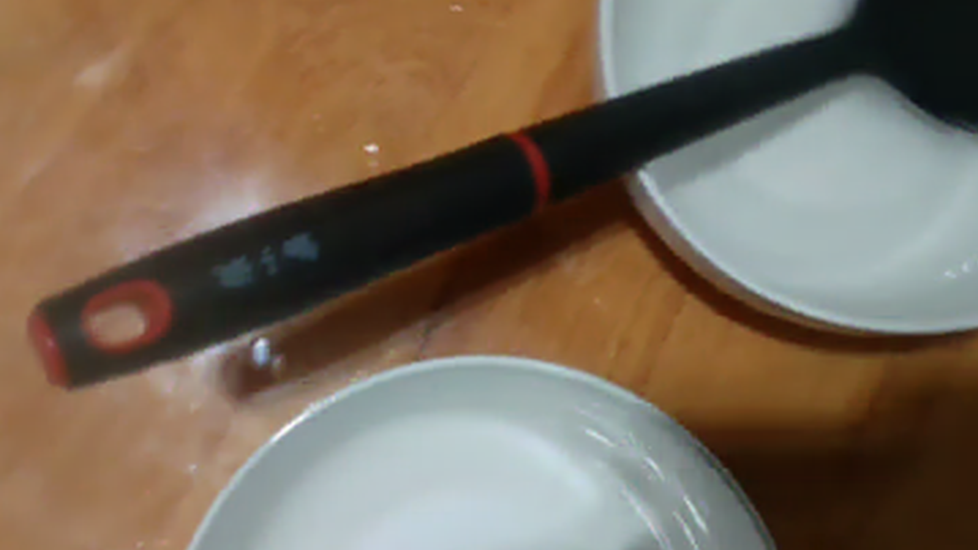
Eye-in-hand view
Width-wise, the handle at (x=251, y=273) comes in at 22 mm.
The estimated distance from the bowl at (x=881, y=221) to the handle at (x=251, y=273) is 233 mm.
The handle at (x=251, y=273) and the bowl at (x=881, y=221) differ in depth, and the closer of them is the handle.
